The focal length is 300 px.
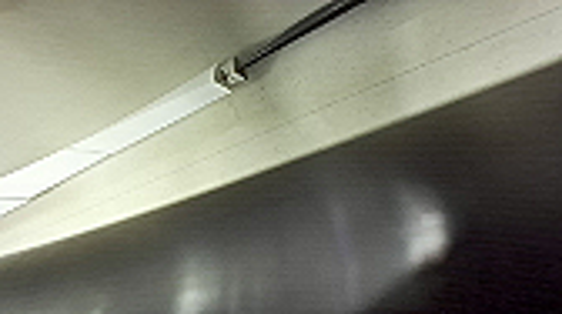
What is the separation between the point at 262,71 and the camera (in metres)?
0.812

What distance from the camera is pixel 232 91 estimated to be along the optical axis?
2.804 ft

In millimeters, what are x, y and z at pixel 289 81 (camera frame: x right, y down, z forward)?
(23, -192, 770)

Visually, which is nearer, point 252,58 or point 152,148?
point 252,58

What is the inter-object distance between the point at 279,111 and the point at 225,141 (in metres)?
0.181

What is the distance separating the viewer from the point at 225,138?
33.59 inches

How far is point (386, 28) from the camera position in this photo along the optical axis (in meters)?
0.665

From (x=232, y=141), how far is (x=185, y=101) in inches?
6.62

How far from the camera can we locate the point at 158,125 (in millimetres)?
910

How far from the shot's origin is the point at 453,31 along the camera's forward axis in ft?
2.025

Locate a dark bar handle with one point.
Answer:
[292, 28]

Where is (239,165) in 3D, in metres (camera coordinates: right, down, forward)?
(-0.114, 0.024, 0.844)

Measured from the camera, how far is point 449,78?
0.618 meters

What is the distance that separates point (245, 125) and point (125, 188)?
54.7 cm

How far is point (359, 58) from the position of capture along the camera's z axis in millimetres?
693

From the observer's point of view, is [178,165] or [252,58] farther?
[178,165]

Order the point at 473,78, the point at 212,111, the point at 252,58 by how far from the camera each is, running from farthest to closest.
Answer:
the point at 212,111 → the point at 252,58 → the point at 473,78

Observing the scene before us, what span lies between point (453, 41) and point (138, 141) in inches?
37.64
